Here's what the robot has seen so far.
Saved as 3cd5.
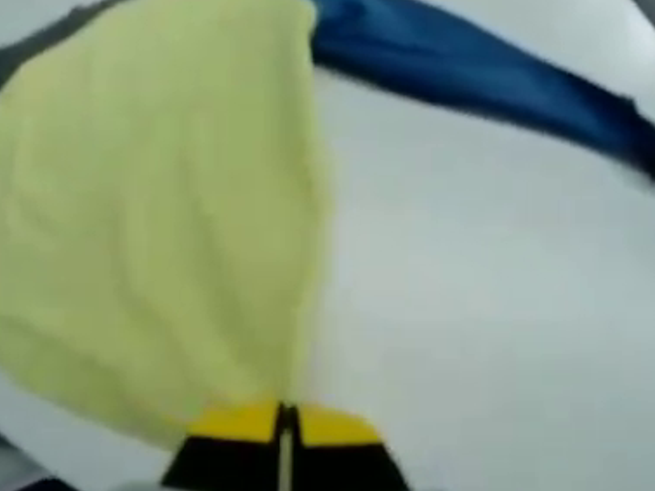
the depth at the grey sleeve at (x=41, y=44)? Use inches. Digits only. 11.2
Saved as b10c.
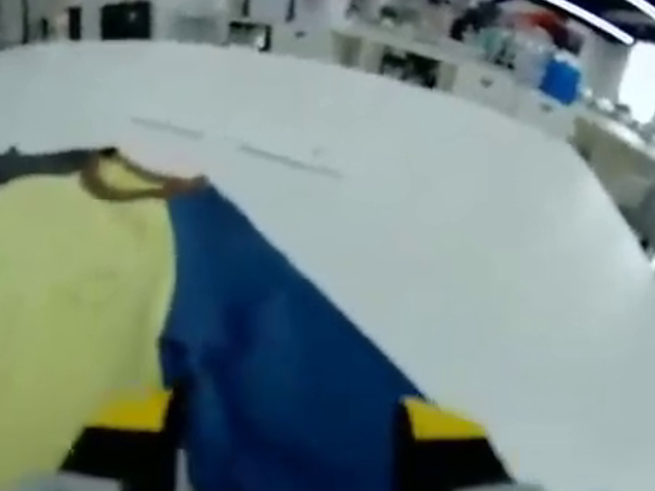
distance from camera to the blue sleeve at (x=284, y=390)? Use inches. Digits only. 6.7
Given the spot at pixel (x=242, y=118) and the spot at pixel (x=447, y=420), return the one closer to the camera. spot at pixel (x=447, y=420)
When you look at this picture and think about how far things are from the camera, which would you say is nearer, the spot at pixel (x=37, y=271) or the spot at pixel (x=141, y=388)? spot at pixel (x=141, y=388)
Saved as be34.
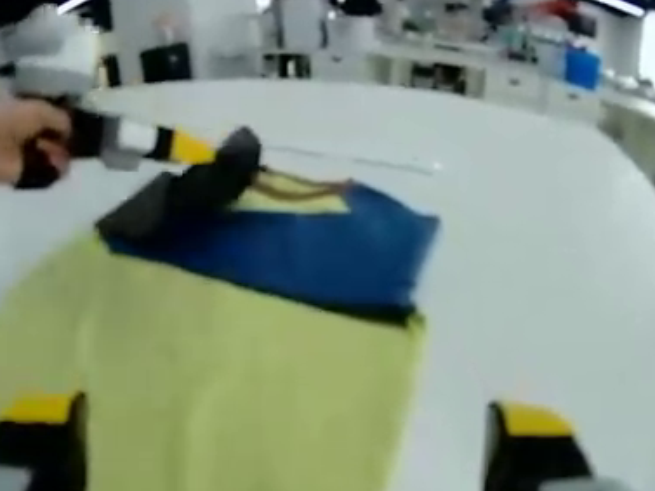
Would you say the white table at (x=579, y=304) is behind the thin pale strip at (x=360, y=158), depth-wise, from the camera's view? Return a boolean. false
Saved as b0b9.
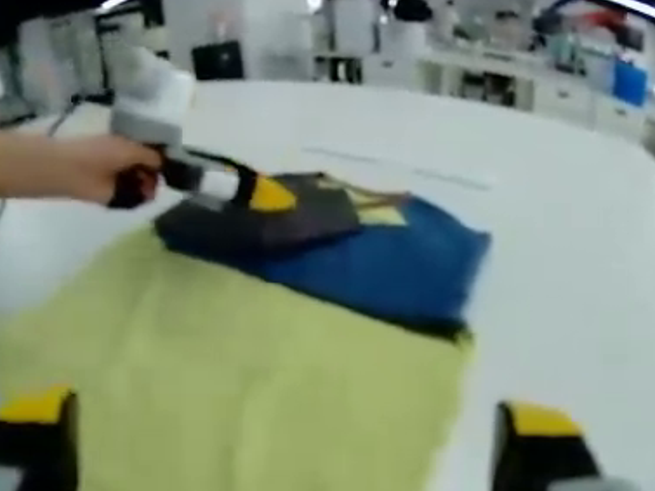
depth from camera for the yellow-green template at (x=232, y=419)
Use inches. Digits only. 7.8
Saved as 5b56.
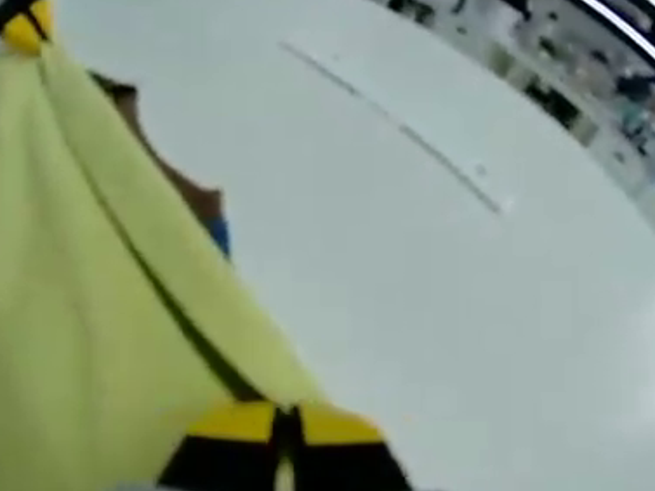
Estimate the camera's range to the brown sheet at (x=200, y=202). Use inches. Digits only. 6.6
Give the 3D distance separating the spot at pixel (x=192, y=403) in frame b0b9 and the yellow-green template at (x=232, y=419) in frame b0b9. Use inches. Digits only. 1.2
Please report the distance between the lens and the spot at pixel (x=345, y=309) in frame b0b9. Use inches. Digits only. 11.0
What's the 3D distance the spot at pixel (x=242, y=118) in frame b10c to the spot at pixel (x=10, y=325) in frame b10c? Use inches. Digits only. 15.2
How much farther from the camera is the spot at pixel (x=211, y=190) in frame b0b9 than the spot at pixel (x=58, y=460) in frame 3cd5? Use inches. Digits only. 7.4
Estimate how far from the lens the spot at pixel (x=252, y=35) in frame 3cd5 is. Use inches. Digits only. 9.4
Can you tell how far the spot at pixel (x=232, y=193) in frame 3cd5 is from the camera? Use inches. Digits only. 6.9
